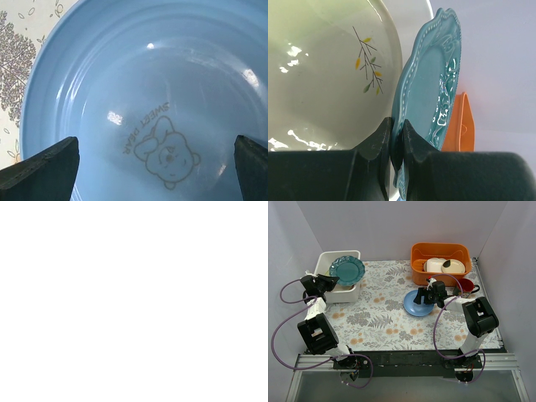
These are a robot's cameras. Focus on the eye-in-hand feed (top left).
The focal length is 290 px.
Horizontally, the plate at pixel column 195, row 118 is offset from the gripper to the right.
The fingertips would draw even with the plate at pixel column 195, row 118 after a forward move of 2.0 centimetres.
